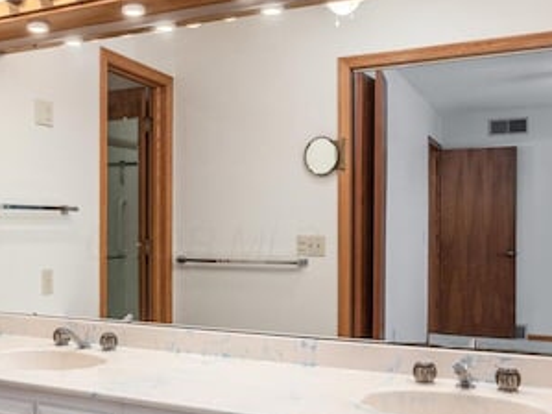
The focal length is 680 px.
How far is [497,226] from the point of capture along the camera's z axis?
74.9 inches

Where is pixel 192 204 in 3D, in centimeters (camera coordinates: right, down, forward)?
(-28, -1, 226)

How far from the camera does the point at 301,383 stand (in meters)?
1.77

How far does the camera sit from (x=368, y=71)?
2.06m

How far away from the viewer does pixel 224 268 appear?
7.18ft

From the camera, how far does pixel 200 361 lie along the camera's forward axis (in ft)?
6.68

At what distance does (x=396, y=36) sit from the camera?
6.63 ft

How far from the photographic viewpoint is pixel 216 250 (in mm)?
2212

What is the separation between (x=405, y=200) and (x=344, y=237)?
21 cm

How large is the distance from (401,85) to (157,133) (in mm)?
831

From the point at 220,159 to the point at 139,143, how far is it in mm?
336

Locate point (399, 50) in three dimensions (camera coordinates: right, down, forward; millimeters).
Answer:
(349, -446, 2020)

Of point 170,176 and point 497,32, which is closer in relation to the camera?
point 497,32

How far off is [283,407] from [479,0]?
3.96 ft

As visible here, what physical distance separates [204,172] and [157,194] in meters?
0.20

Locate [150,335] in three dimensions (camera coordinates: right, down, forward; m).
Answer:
(-0.42, 0.43, 2.23)

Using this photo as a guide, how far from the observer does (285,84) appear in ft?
7.05

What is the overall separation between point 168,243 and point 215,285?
0.24 metres

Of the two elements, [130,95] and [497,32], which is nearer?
[497,32]

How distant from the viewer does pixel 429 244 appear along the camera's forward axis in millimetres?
1968
